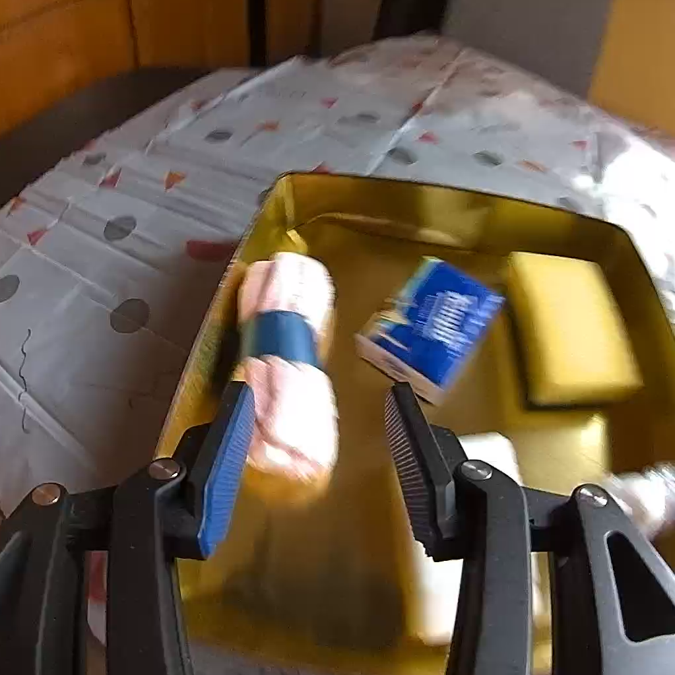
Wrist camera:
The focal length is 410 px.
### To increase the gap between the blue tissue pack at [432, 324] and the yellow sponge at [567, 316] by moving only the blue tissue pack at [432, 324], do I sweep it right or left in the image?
left

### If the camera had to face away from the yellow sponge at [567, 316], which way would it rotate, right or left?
left

